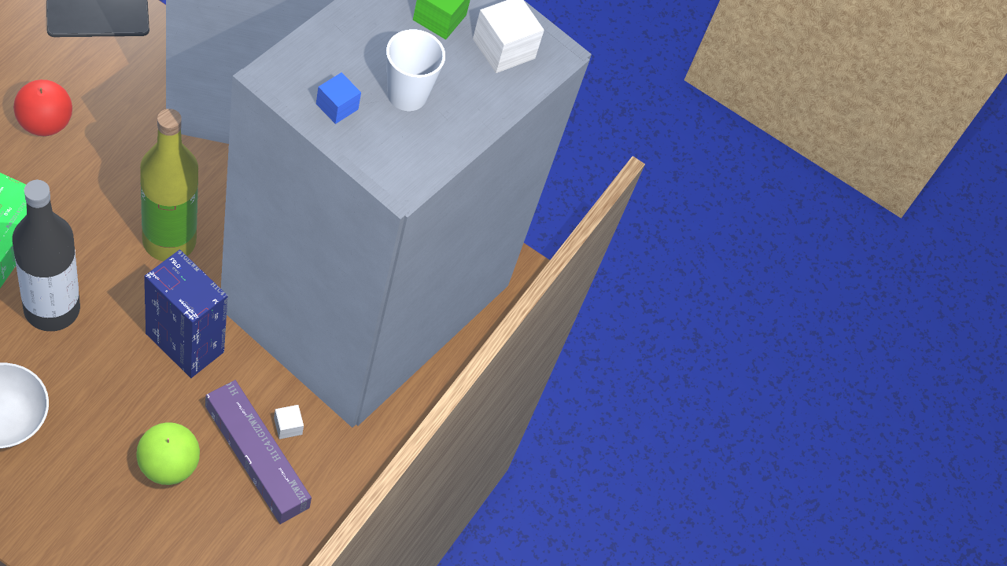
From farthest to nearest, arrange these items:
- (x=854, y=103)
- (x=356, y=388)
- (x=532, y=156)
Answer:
(x=854, y=103) → (x=356, y=388) → (x=532, y=156)

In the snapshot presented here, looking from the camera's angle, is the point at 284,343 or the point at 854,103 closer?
the point at 284,343

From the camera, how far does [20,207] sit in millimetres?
2282

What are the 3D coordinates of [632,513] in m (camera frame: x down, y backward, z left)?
(0.428, -3.067, -0.238)

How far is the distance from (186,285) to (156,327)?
118mm

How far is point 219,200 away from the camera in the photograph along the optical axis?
2.410m

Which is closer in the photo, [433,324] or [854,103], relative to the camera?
[433,324]

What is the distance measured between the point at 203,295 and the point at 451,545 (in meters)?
0.988

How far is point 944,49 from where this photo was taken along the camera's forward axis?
122.37 inches

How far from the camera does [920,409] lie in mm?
3286

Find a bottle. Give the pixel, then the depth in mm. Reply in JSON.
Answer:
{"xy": [169, 192], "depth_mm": 2188}

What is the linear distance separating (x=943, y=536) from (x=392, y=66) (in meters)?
1.808

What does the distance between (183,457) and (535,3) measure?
1.775m

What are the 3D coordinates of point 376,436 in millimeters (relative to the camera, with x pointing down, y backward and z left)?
(211, -2270, 174)

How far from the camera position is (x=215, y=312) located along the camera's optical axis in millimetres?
2162

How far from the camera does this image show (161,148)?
214.4cm

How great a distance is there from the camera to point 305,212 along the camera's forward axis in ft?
6.387

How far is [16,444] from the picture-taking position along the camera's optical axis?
213.9cm

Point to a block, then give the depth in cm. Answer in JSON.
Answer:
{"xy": [507, 34], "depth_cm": 188.1}
